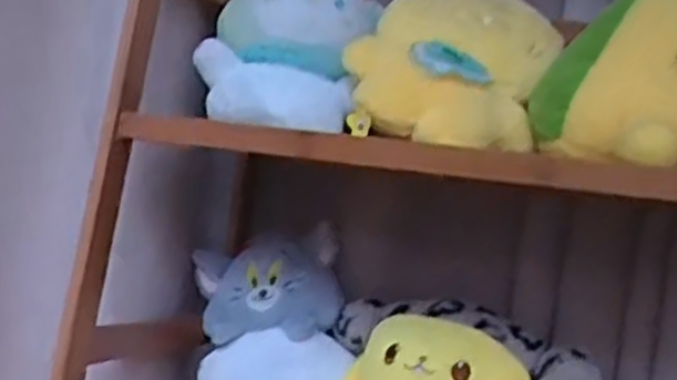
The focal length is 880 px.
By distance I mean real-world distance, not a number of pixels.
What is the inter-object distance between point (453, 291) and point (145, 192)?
0.32m

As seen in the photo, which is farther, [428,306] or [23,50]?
[23,50]

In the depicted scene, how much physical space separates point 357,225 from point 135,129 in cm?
29.2

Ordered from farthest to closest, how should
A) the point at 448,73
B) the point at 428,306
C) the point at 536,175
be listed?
the point at 428,306 > the point at 448,73 > the point at 536,175

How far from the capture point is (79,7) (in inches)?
37.04

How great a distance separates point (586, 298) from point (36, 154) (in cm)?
59.5

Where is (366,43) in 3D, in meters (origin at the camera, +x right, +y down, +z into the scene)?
(0.025, -0.130, 0.778)

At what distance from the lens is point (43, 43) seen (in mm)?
939

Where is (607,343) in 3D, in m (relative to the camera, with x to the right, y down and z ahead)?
(0.250, 0.143, 0.808)

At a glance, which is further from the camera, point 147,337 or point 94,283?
point 147,337

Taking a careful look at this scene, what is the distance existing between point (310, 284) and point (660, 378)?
0.42 m

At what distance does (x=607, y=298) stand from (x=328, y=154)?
31.6 centimetres

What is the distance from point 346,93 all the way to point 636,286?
0.32 metres

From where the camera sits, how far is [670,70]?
0.66 meters

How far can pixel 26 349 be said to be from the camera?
0.97 m

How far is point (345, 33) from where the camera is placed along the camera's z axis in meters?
0.80

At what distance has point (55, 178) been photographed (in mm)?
975

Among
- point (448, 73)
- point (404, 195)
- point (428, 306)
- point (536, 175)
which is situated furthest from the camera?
point (404, 195)

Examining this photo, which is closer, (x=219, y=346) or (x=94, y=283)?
(x=94, y=283)

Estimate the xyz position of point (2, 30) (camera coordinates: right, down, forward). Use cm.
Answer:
(-34.7, -16.5, 92.0)

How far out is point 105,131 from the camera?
2.420ft

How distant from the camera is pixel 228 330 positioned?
85.5cm

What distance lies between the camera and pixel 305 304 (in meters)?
0.85
